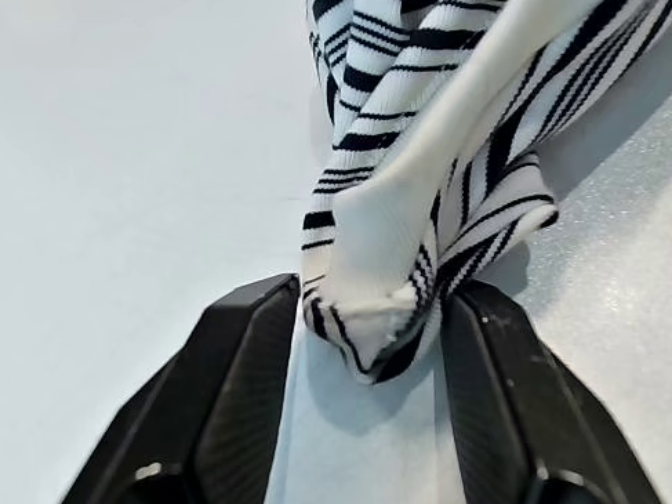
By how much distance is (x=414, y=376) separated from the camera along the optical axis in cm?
9.5

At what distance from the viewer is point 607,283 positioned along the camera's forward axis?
0.088 metres

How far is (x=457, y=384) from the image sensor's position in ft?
0.243

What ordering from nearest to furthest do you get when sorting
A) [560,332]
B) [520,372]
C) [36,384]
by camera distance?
[520,372] → [560,332] → [36,384]

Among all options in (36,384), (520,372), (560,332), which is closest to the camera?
(520,372)

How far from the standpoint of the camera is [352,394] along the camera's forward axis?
3.83 inches

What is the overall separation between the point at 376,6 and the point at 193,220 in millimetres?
81

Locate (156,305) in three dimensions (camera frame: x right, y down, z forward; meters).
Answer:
(-0.051, 0.015, 0.125)

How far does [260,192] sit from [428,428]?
8.3cm

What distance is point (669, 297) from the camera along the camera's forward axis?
83 mm

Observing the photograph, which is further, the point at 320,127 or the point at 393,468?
the point at 320,127

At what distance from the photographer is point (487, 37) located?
67mm

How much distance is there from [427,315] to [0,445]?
0.400 feet

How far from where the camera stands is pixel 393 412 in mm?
92

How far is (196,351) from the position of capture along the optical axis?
6.8cm

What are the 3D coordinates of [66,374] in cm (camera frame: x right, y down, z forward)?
(-7.5, 3.5, 12.4)

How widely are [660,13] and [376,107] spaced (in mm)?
61

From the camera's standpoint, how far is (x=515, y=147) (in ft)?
0.266

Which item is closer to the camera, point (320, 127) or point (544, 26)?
point (544, 26)

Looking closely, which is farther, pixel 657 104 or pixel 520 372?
pixel 657 104

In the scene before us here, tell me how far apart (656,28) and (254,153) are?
0.109 metres

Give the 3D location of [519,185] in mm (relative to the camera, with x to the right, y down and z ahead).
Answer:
(37, -14, 82)
